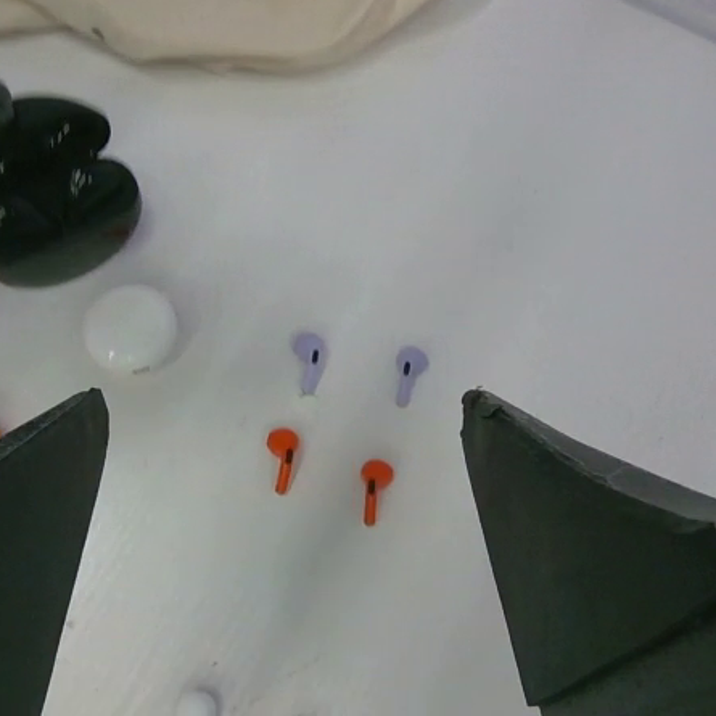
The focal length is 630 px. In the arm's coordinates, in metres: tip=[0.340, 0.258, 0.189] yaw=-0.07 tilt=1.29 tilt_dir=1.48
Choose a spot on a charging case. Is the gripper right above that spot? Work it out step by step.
Charging case: at (52, 209)
Where the gripper would land: (261, 504)
Gap right in the image ≈ -0.061 m
Gap up in the image ≈ 0.052 m
Image right, in the arm's axes = (cos(yaw), sin(yaw)) = (cos(-0.07), sin(-0.07)) = (0.998, -0.070)
Image up, in the arm's axes = (-sin(yaw), cos(yaw)) = (0.070, 0.998)
Move = gap right · image right + gap up · image up = -0.061 · (0.998, -0.070) + 0.052 · (0.070, 0.998) = (-0.057, 0.056) m
Goal = tip + move = (0.340, 0.258) + (-0.057, 0.056) = (0.283, 0.314) m
Distance to move = √((-0.057)² + 0.056²) = 0.080 m
Lined up (within 0.02 m)? 0.080 ≥ 0.02, so no
